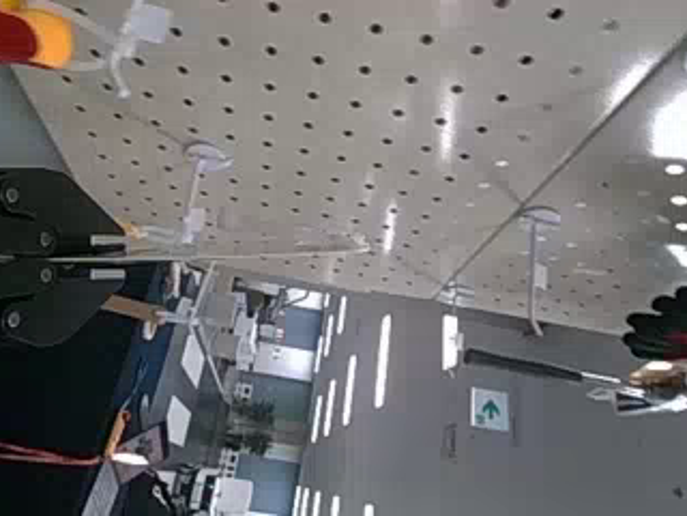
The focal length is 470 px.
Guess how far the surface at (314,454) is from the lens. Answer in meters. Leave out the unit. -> 3.923
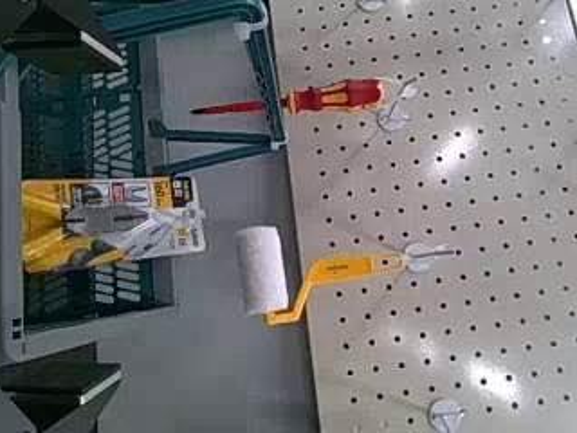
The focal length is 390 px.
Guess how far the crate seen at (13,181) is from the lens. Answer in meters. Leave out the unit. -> 0.169
